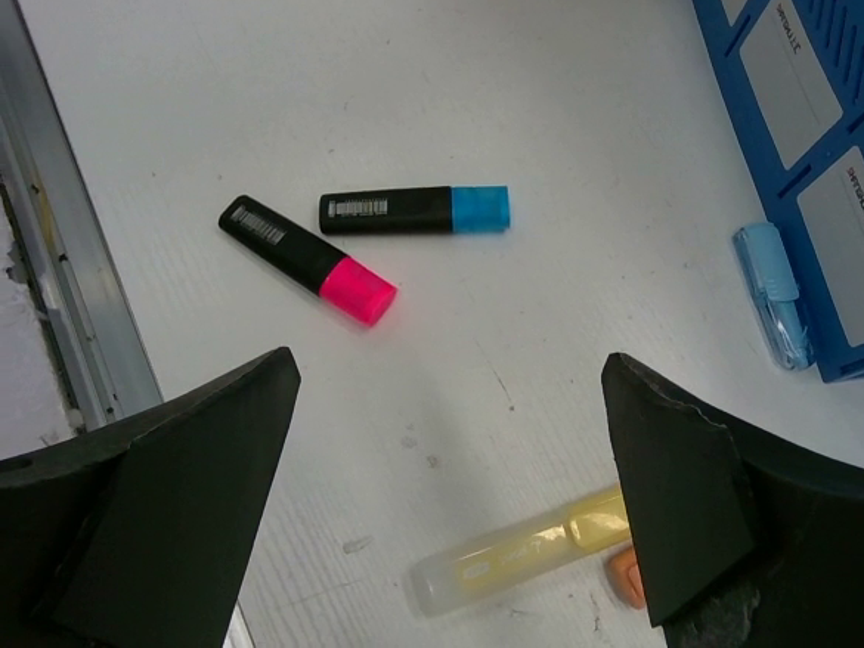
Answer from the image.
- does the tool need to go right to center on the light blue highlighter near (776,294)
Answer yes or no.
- yes
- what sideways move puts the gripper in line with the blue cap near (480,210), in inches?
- Close to 0.4in to the right.
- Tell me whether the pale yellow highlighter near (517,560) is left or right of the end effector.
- The pale yellow highlighter near (517,560)? right.
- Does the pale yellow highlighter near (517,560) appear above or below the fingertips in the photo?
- In the photo, the pale yellow highlighter near (517,560) is below the fingertips.
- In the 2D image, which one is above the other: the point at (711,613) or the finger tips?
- In the 2D image, the finger tips are above the point at (711,613).
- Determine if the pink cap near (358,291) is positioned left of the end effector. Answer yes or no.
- yes
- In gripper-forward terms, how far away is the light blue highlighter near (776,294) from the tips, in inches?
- The light blue highlighter near (776,294): 4.8in.
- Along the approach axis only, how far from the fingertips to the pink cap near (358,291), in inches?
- 4.4in or so.
